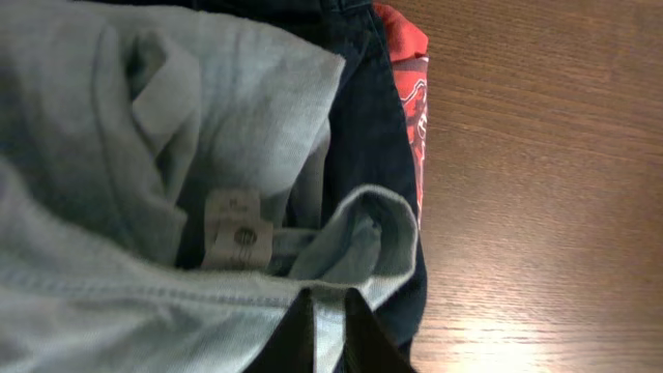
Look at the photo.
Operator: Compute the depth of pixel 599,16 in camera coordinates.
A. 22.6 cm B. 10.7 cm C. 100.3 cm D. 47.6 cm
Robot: A. 22.6 cm
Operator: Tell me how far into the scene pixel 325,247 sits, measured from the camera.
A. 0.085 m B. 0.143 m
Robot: B. 0.143 m
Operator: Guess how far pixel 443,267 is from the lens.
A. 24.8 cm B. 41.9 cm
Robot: A. 24.8 cm
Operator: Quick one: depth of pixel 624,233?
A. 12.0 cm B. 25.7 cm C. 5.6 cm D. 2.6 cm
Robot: B. 25.7 cm
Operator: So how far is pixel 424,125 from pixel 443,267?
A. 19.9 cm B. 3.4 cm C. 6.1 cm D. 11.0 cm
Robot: D. 11.0 cm
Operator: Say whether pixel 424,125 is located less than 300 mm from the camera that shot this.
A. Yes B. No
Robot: A. Yes
